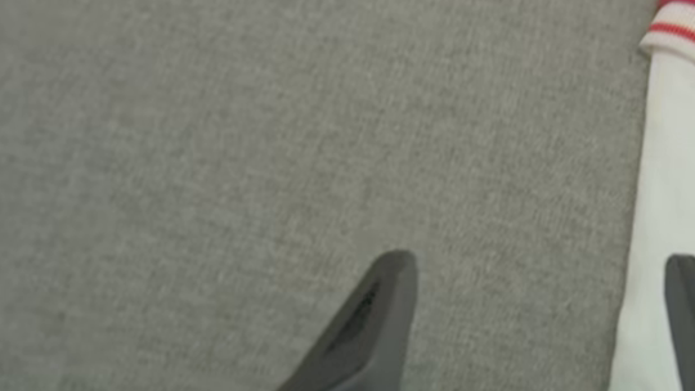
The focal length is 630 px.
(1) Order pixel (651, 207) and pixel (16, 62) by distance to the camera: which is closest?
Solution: Pixel (651, 207)
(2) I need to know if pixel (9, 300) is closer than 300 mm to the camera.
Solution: Yes
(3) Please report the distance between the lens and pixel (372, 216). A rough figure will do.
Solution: 152 mm
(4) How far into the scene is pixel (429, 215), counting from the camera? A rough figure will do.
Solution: 151 mm
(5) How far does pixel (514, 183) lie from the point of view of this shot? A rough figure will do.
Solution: 153 mm
